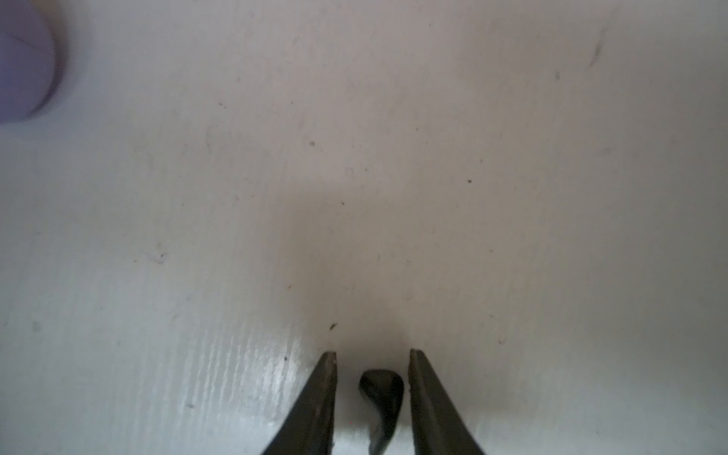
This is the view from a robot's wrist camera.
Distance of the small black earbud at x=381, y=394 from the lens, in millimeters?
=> 96
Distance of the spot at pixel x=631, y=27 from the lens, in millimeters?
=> 98
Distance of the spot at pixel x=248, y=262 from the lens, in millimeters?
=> 95
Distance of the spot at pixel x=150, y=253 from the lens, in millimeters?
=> 94
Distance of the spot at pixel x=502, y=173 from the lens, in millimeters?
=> 97
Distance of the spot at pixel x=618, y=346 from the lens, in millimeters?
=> 99
